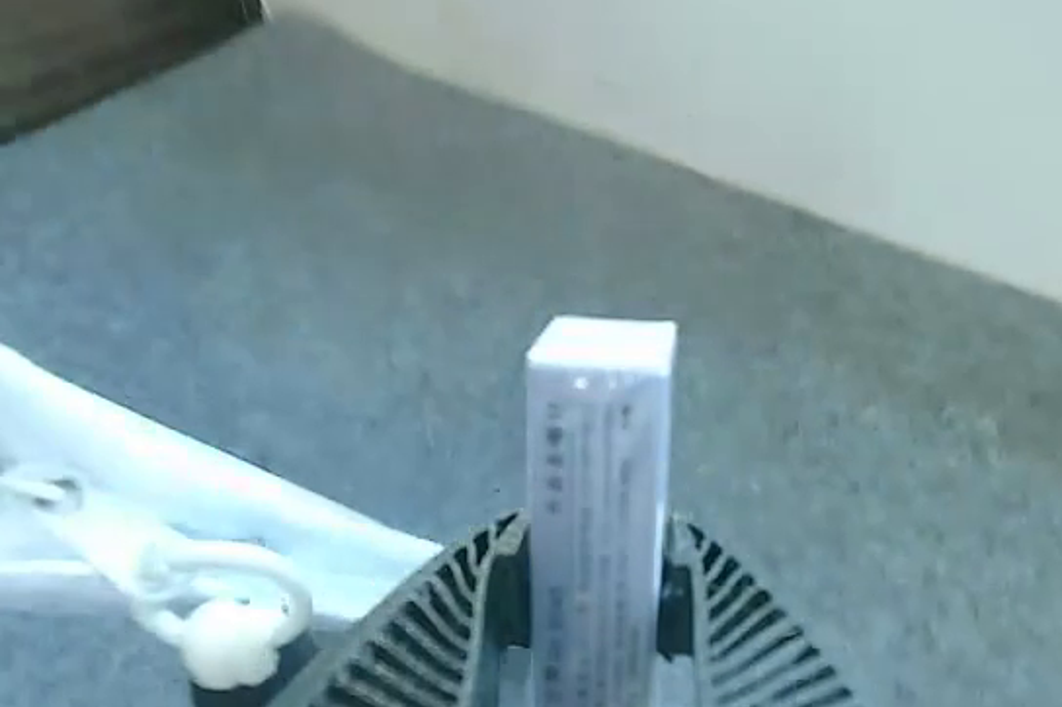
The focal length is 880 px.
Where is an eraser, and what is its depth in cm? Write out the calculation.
Position in the image: (596, 506)
Opposite edges: (530, 554), (662, 561)
Apparent size = sqrt((662 - 530)**2 + (561 - 554)**2) = 132 px
Real size ~ 1.8 cm
Distance = focal length * real size / apparent size = 880 * 1.8 / 132 = 12.0 cm
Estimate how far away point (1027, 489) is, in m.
0.358
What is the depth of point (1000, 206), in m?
0.420
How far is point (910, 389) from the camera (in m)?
0.396
